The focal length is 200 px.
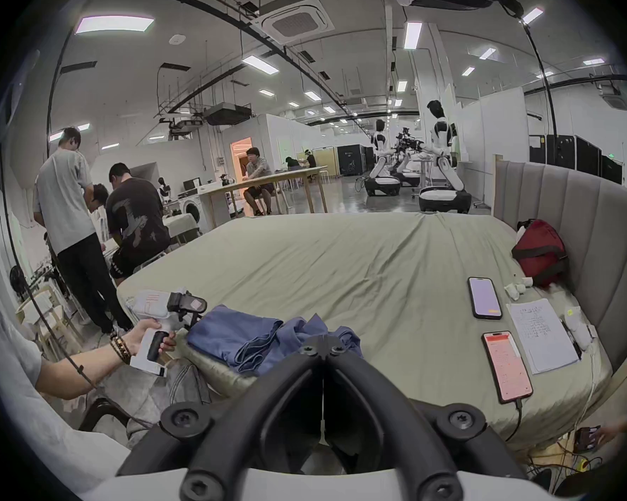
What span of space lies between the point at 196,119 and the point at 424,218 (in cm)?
848.9

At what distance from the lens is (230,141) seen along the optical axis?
703.2 cm

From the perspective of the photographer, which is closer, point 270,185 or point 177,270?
point 177,270

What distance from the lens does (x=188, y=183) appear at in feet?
21.090

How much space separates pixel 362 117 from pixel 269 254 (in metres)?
8.717

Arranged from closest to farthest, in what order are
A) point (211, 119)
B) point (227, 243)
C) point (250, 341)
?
point (250, 341)
point (227, 243)
point (211, 119)

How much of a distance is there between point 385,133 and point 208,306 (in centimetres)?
413.5

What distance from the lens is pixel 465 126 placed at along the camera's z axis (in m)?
2.409

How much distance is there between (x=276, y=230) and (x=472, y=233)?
103.0cm

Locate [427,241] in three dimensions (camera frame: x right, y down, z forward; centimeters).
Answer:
(45.6, -3.7, 72.1)

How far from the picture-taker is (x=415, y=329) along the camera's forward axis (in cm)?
36.9

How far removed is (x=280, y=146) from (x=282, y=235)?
7.353 metres

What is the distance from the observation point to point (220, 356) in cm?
35.7

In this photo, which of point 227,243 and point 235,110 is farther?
point 235,110

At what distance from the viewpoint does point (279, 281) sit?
0.630 metres

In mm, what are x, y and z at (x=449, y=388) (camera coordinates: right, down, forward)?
(223, 232, 229)

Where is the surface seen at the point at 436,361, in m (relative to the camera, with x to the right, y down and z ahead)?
(0.224, 0.206, 0.285)

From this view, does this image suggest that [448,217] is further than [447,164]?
No

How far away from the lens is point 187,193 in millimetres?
2702

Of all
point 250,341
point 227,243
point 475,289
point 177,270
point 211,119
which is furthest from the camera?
point 211,119

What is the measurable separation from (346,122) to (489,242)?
8595 mm

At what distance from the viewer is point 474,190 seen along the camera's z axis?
8.540 ft

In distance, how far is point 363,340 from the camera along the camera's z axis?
0.373 m
